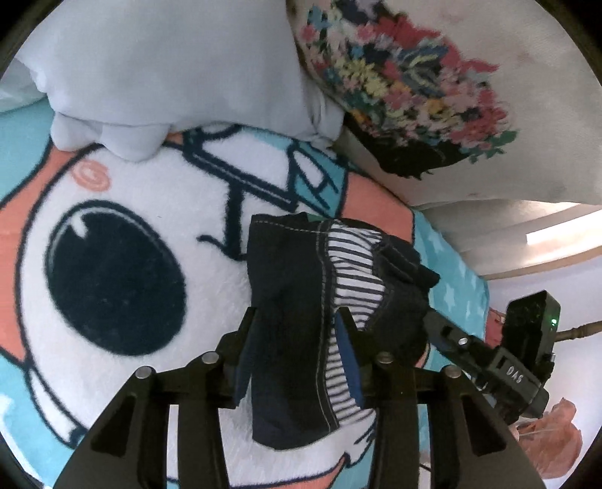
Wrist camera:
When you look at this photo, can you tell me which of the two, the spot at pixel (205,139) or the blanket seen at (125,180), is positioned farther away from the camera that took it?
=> the spot at pixel (205,139)
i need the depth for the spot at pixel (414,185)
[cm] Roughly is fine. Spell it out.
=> twenty-two centimetres
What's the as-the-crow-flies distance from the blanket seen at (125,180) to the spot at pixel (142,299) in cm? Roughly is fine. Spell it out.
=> eight centimetres
